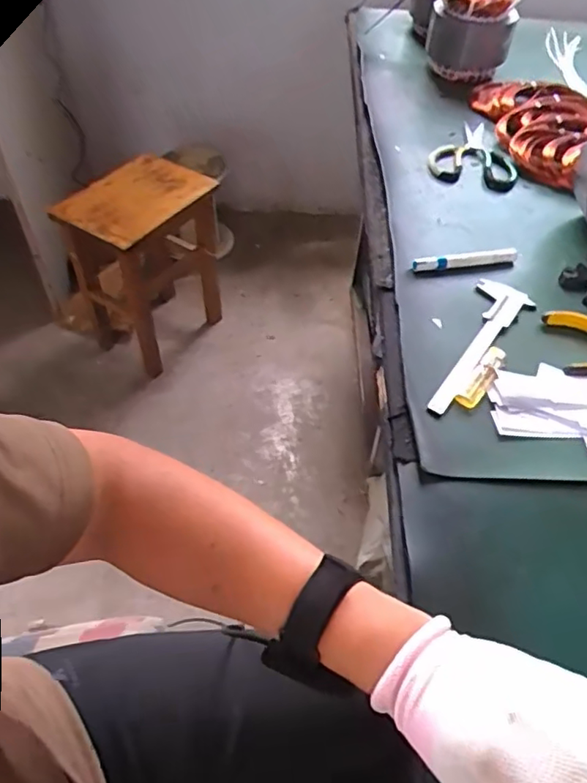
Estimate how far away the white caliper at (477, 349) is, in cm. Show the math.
Edge pixels: (526, 294), (427, 409)
True size across the view ≈ 16.8 cm
Size in pixels = √((526 - 427)² + (409 - 294)²) = 152 px
Focal length ≈ 570 px
Distance = focal length × true size / size in pixels = 570 × 16.8 / 152 = 63.0 cm
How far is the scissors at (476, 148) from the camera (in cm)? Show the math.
Edge pixels: (427, 168), (516, 168)
True size across the view ≈ 13.9 cm
Size in pixels = 516 - 427 = 89 px
Distance = focal length × true size / size in pixels = 570 × 13.9 / 89 = 89.0 cm
